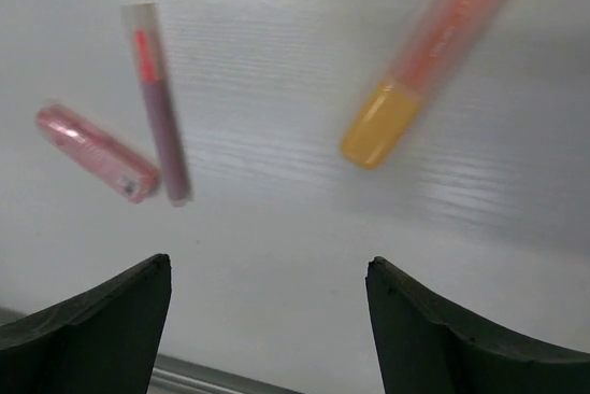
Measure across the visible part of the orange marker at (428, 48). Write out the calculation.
Actual size ≈ 2.3 cm
Endpoints: (412, 36), (453, 66)
Size in pixels = sqrt((453 - 412)^2 + (66 - 36)^2) = 51 px
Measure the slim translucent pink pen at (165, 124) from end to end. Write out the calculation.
Actual size ≈ 11.7 cm
Endpoints: (137, 5), (184, 203)
Size in pixels = sqrt((184 - 137)^2 + (203 - 5)^2) = 204 px
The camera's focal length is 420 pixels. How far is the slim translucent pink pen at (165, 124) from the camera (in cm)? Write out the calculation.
Depth = focal length * actual size / size in pixels = 420 * 11.7 / 204 = 24.1 cm
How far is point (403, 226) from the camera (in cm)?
24.4
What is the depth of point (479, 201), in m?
0.224
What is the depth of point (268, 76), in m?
0.221
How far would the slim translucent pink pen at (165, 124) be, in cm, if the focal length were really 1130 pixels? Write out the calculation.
Depth = focal length * actual size / size in pixels = 1130 * 11.7 / 204 = 64.8 cm
